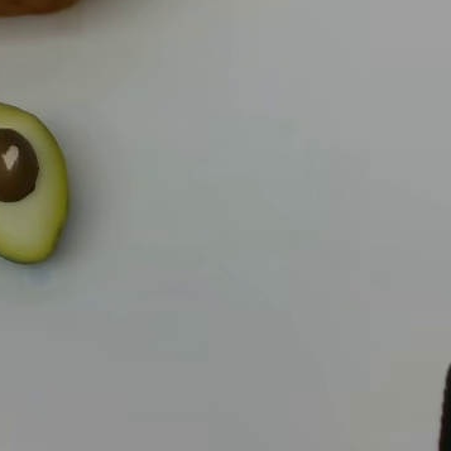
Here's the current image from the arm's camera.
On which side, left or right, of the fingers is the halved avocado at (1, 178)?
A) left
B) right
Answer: A) left
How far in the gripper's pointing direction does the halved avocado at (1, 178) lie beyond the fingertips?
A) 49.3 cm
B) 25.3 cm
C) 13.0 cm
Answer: B) 25.3 cm
